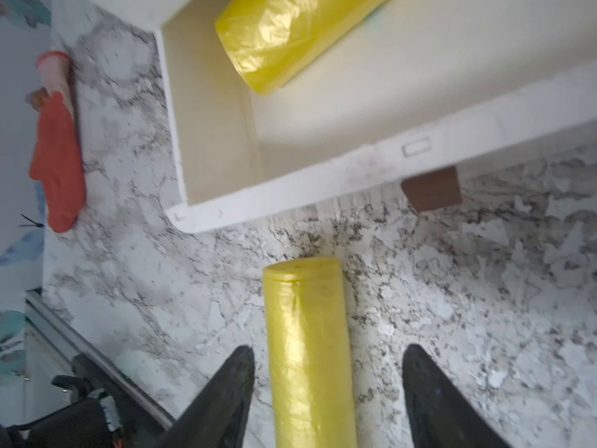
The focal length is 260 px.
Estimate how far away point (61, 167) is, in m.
0.34
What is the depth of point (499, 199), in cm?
13.8
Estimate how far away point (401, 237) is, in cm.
16.1
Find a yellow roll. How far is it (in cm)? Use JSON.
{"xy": [302, 285], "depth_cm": 14.3}
